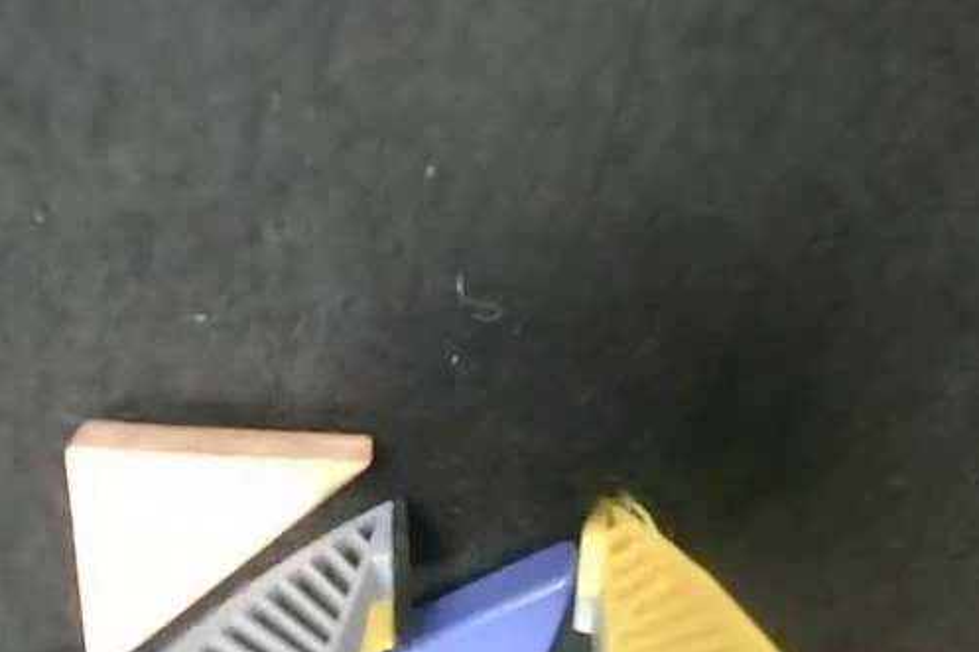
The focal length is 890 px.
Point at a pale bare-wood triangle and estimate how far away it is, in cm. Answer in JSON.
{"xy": [166, 513], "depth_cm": 10.2}
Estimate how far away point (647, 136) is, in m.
0.091
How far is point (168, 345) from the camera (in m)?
0.099
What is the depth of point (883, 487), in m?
0.107
